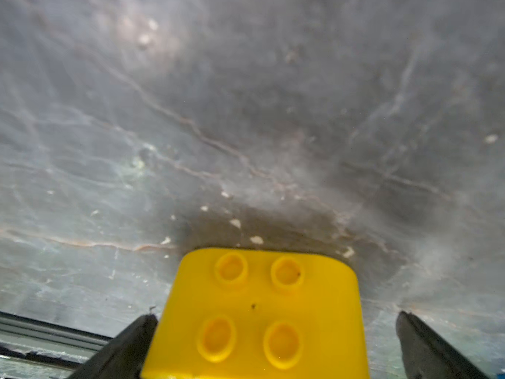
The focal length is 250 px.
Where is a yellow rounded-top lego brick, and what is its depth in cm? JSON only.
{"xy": [260, 330], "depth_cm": 6.3}
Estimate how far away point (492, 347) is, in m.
0.12
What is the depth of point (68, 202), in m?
0.07
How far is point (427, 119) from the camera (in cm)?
4.3
